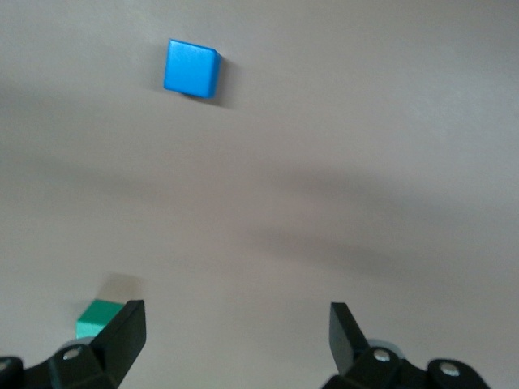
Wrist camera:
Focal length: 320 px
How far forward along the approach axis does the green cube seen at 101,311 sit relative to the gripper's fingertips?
I'd say 27.6 centimetres.
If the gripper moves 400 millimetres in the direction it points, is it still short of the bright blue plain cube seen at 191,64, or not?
nope
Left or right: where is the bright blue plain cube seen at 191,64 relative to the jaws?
Easy: left.
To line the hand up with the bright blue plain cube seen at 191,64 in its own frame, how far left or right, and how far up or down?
You'd move 6.1 centimetres left and 17.8 centimetres up.
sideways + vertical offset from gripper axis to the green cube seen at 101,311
It's 21.9 centimetres left and 14.2 centimetres down in the gripper's frame.
